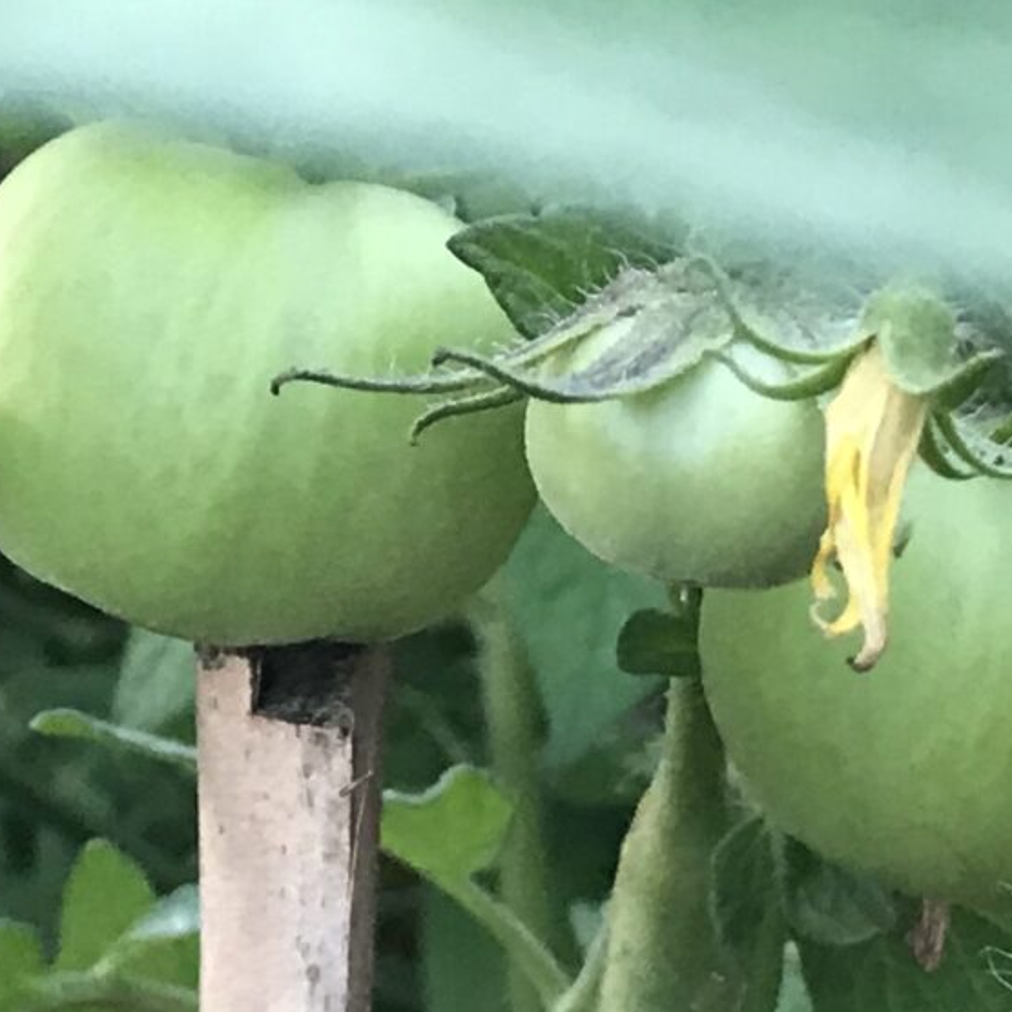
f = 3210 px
depth to the large green tomato at x=190, y=411: 36 centimeters
the point at x=684, y=478 vs the point at x=320, y=35 nearer: the point at x=320, y=35
nearest pick (the wilted yellow flower at x=865, y=498, the point at x=77, y=524): the wilted yellow flower at x=865, y=498
the point at x=210, y=42 depth value: 20 centimeters
distance between the large green tomato at x=190, y=411 and the wilted yellow flower at x=865, y=498: 8 centimeters
